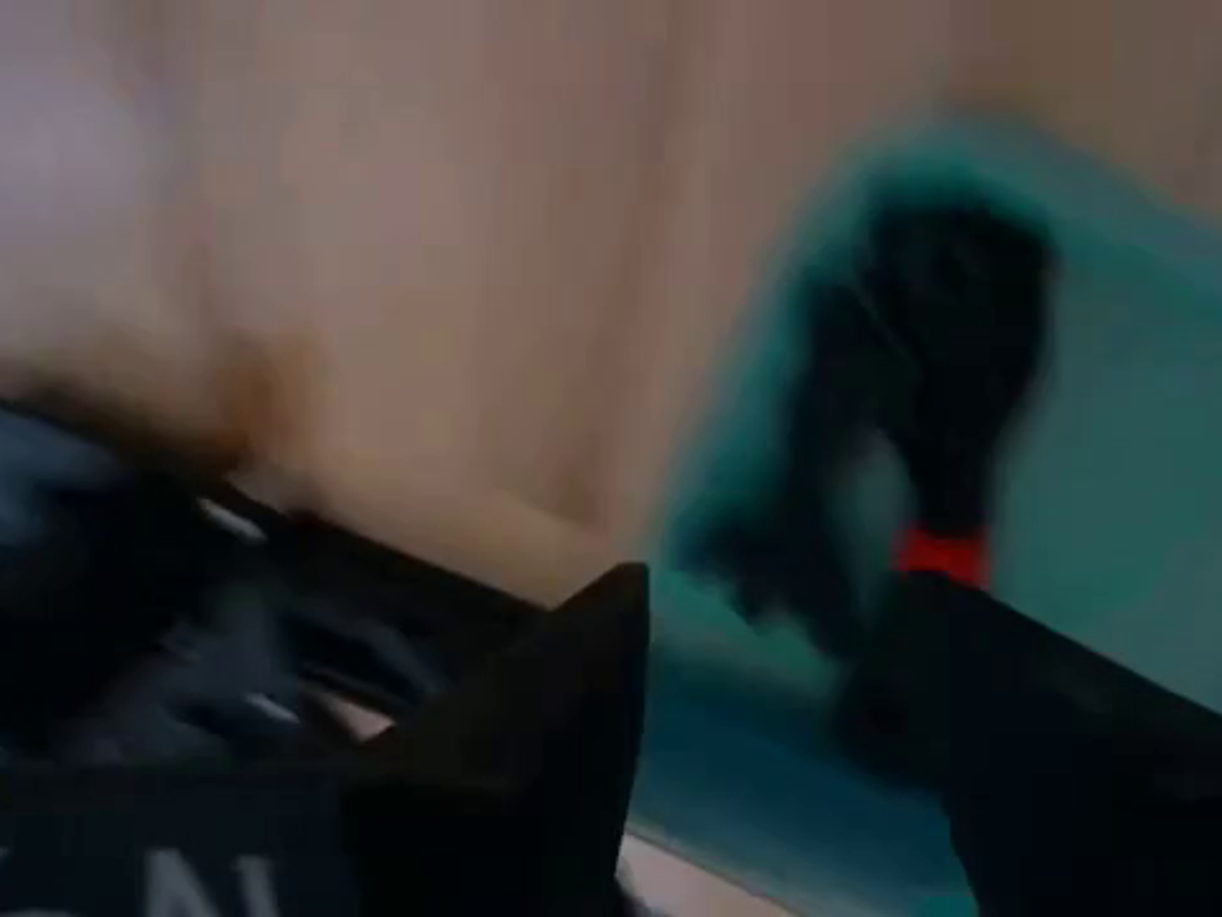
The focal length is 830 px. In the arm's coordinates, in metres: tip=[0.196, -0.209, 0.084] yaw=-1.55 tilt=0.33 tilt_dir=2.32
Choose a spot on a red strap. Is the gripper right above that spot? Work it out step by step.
Red strap: at (950, 548)
Spot straight below the gripper: (862, 328)
Gap right in the picture ~ 0.028 m
Gap up in the picture ~ -0.060 m
Picture right, in the arm's axes = (cos(yaw), sin(yaw)) = (cos(-1.55), sin(-1.55)) = (0.021, -1.000)
Picture up, in the arm's axes = (-sin(yaw), cos(yaw)) = (1.000, 0.021)
Move = gap right * picture right + gap up * picture up = 0.028 * (0.021, -1.000) + (-0.060) * (1.000, 0.021) = (-0.059, -0.029) m
Goal = tip + move = (0.196, -0.209) + (-0.059, -0.029) = (0.137, -0.238) m
Length of the move = sqrt((-0.059)**2 + (-0.029)**2) = 0.066 m
Lined up (within 0.02 m)? 0.066 >= 0.02, so no
